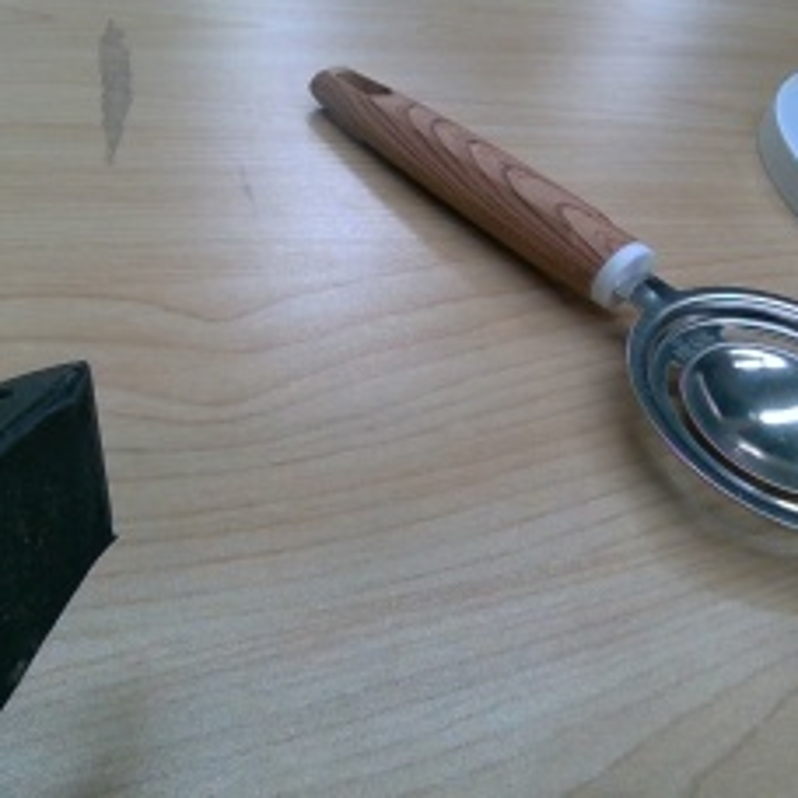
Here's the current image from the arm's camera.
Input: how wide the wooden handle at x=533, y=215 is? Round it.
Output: 2cm
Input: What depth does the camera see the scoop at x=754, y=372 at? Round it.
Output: 16cm
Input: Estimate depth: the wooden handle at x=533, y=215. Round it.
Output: 19cm
